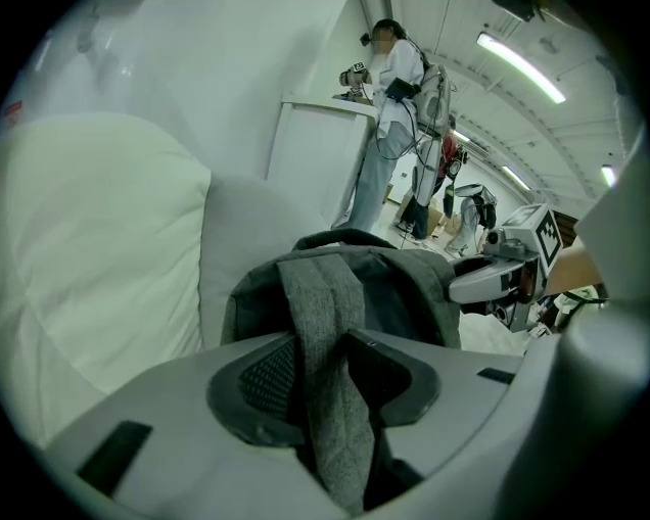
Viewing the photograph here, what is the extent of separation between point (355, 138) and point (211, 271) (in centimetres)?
80.2

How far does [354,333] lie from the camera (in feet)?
0.314

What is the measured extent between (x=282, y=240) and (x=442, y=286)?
0.651 feet

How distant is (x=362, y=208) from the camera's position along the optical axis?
0.983 metres

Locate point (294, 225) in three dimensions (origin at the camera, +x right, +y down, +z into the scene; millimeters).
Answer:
(-43, -50, 216)

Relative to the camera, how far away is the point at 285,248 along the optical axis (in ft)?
0.649

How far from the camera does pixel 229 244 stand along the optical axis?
0.166 metres

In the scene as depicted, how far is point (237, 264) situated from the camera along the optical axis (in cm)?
17.1

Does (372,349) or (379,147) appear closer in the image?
(372,349)

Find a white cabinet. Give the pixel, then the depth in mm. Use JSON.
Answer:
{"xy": [314, 152], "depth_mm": 709}

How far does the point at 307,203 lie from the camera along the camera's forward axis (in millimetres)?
867

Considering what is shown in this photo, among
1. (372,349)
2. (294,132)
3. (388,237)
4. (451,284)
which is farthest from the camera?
(388,237)

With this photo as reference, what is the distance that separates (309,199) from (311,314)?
852 millimetres

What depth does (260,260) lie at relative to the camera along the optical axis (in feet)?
0.601

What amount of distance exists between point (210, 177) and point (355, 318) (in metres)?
0.221

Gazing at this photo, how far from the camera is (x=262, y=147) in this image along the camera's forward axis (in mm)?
697

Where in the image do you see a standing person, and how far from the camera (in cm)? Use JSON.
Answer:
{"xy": [391, 122], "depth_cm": 57.9}

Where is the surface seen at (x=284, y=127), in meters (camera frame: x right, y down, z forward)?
(-0.218, -0.731, 0.670)

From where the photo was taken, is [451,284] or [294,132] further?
[294,132]
